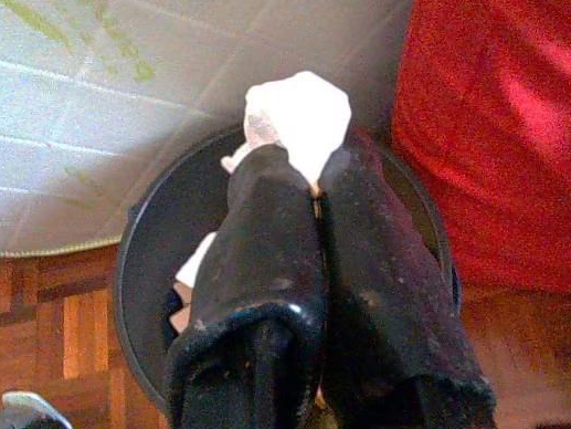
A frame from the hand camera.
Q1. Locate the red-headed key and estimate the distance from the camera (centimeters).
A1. not in the image

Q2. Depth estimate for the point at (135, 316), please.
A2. approx. 39.9 centimeters

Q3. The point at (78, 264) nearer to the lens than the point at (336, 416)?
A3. nope

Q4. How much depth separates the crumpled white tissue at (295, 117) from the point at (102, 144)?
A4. approx. 37.4 centimeters

